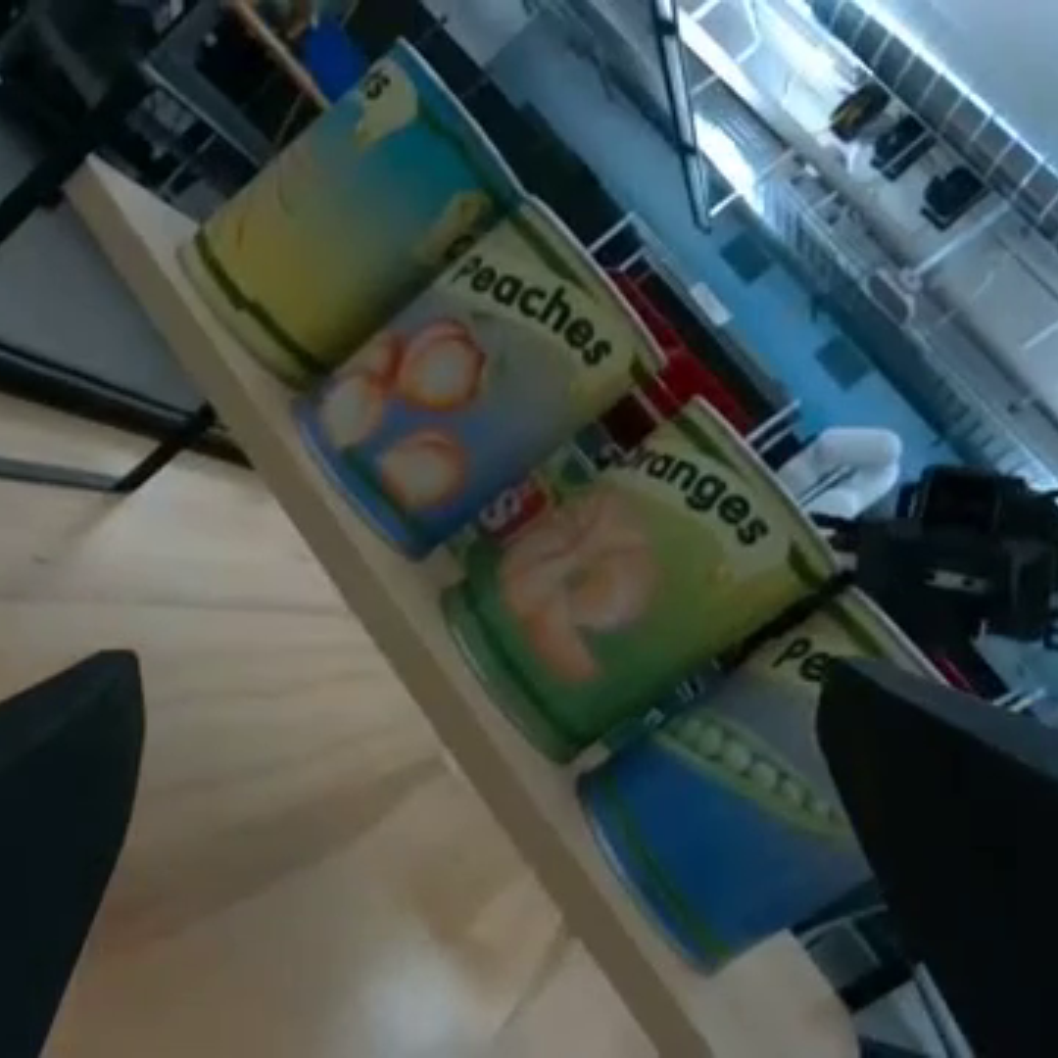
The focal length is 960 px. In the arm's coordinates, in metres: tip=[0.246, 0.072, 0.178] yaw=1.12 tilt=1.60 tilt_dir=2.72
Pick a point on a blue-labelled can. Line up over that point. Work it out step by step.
Blue-labelled can: at (715, 809)
Spot straight below the gripper: left of the image
Offset right in the image ≈ 0.118 m
Offset up in the image ≈ 0.121 m
Image right, in the arm's axes = (cos(yaw), sin(yaw)) = (cos(1.12), sin(1.12)) = (0.436, 0.900)
Image up, in the arm's axes = (-sin(yaw), cos(yaw)) = (-0.900, 0.436)
Move = offset right × image right + offset up × image up = 0.118 × (0.436, 0.900) + 0.121 × (-0.900, 0.436) = (-0.057, 0.159) m
Target = tip + move = (0.246, 0.072) + (-0.057, 0.159) = (0.189, 0.231) m
Length of the move = √((-0.057)² + 0.159²) = 0.169 m
Lined up already (within 0.02 m)? 0.169 ≥ 0.02, so no
